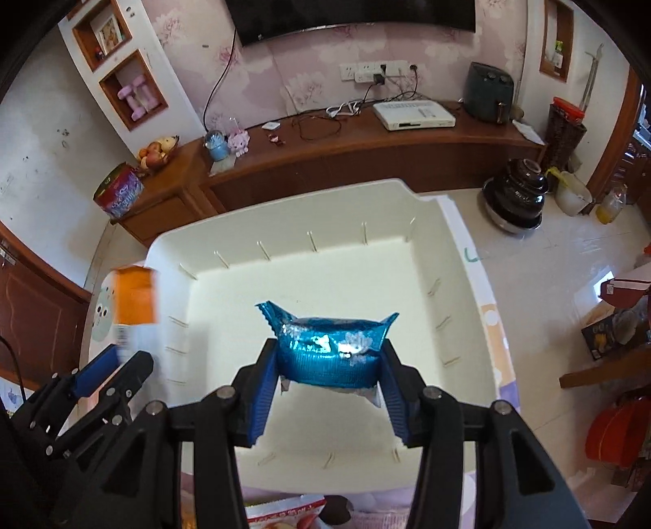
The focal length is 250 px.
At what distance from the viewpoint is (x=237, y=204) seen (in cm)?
112.2

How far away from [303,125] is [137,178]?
81.8cm

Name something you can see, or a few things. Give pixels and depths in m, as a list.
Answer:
- bin (284,211): 0.237 m
- orange packet (135,297): 0.146 m
- shiny blue foil packet (325,358): 0.102 m

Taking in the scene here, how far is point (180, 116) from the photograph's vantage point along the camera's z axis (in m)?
0.859

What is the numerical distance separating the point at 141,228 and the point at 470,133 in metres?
1.589

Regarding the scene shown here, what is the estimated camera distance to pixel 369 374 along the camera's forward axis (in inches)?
3.98

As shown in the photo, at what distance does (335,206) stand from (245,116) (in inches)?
47.30

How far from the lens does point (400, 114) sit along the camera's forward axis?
86.9 centimetres

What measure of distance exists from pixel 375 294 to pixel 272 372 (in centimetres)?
17.7

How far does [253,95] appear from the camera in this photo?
3.091 feet

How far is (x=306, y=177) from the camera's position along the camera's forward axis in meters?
1.013

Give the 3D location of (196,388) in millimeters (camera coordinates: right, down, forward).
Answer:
(-150, 126, 241)

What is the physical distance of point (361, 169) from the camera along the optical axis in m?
0.994

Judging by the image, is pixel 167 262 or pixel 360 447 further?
pixel 167 262

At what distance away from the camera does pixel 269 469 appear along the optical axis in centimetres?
16.1

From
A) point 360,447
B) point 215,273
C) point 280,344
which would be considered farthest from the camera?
point 215,273

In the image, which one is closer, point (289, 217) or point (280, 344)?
point (280, 344)

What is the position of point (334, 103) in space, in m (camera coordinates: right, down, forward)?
(0.041, -0.901, 1.041)
